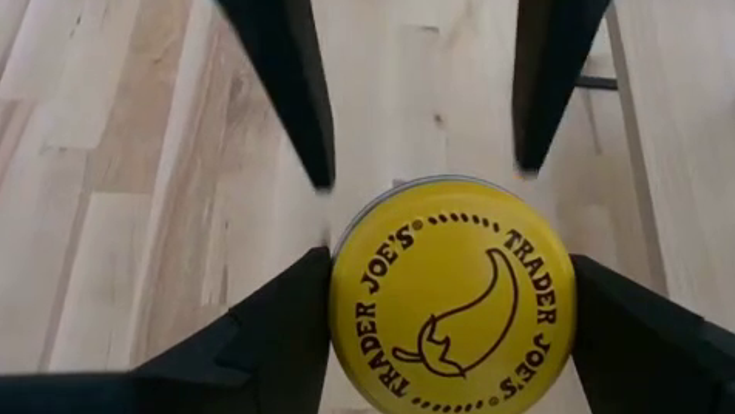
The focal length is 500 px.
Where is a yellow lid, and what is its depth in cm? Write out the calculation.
Pixel: (454, 288)
Edge pixels: (331, 304), (575, 304)
Size in pixels = 575 - 331 = 244 px
Physical size ≈ 4.6 cm
Distance from the camera = focal length · physical size / size in pixels = 500 · 4.6 / 244 = 9.4 cm
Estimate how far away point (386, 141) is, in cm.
41.1
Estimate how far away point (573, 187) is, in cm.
41.5
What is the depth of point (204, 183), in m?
0.379
